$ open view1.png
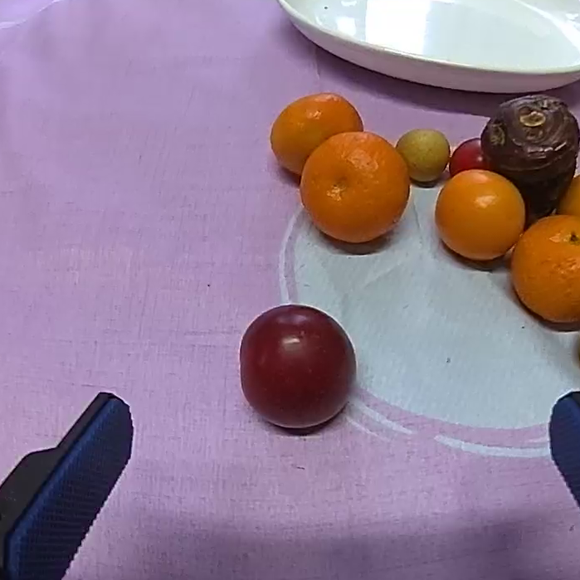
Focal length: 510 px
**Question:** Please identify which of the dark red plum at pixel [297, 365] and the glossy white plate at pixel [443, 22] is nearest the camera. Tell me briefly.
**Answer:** That would be the dark red plum.

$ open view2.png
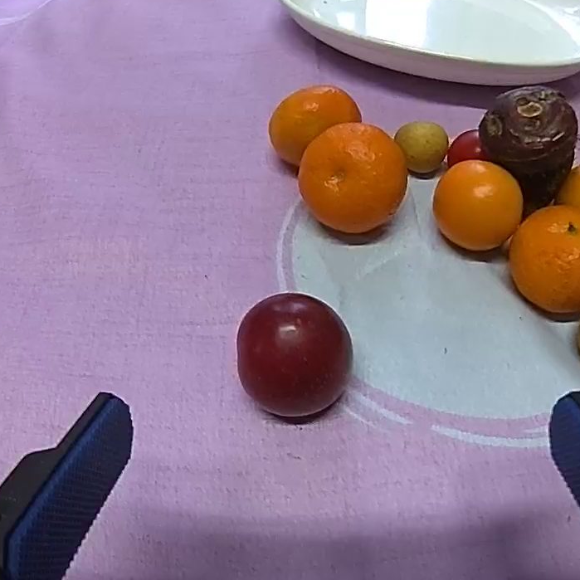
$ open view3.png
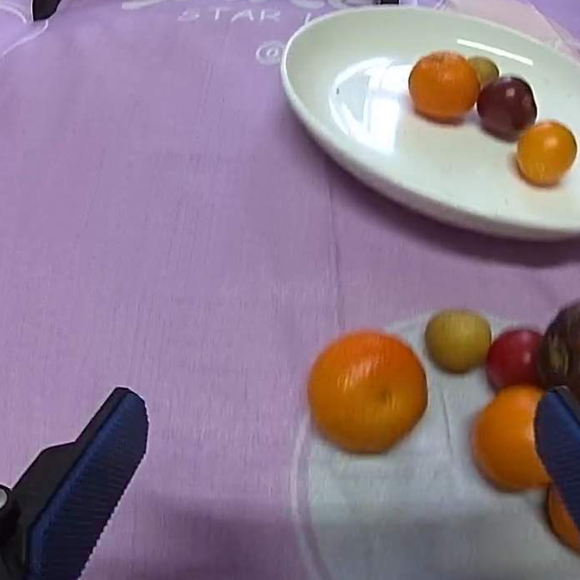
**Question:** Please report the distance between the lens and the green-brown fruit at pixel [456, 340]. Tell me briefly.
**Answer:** 20 cm or so.

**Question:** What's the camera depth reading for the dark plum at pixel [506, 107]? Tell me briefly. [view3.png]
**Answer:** Approximately 30 cm.

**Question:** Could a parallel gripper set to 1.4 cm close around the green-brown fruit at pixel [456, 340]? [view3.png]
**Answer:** No.

